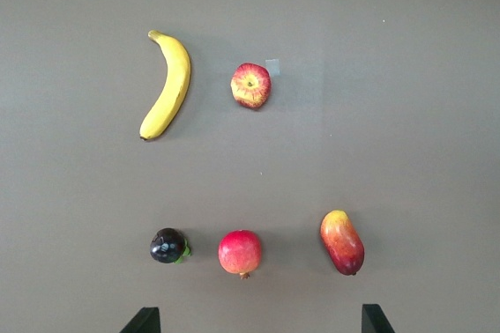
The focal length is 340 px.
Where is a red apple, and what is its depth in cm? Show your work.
Location: (251, 78)
Edge pixels: (244, 106), (257, 65)
Span in pixels = √((257 - 244)² + (106 - 65)²) = 43 px
True span ≈ 7.1 cm
Distance = focal length × true span / span in pixels = 340 × 7.1 / 43 = 56.1 cm
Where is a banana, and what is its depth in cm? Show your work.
Location: (160, 116)
Edge pixels: (162, 131), (171, 37)
Span in pixels = √((171 - 162)² + (131 - 37)²) = 94 px
True span ≈ 16.2 cm
Distance = focal length × true span / span in pixels = 340 × 16.2 / 94 = 58.6 cm
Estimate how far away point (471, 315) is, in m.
0.67
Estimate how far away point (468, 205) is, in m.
0.64
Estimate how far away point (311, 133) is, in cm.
62.7
